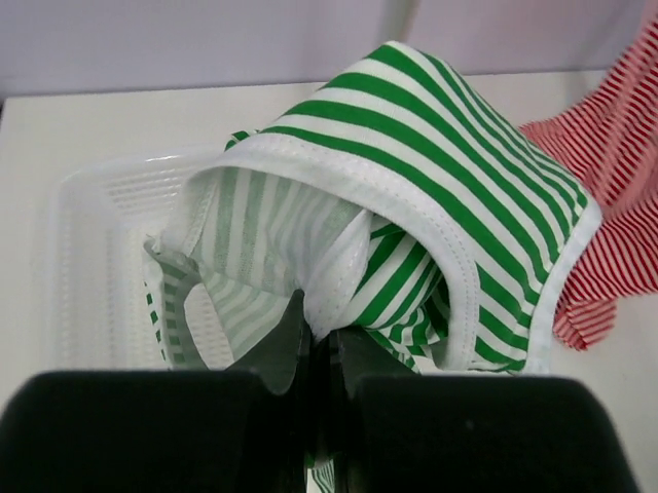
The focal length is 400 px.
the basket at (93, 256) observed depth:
19.7 inches
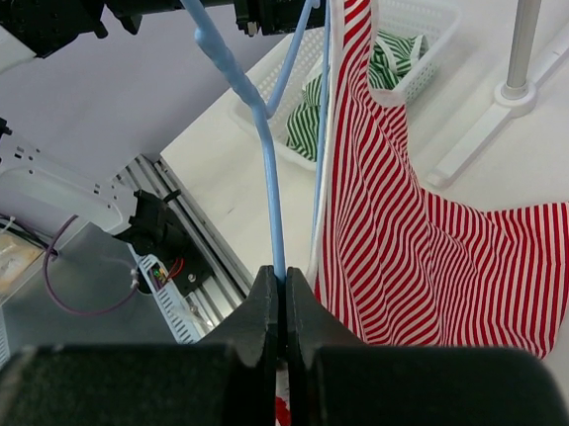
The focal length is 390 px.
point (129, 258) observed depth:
30.4 inches
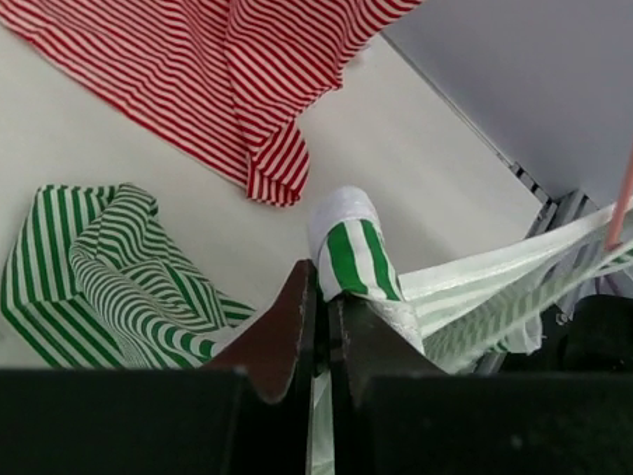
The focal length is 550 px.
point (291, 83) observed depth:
21.3 inches
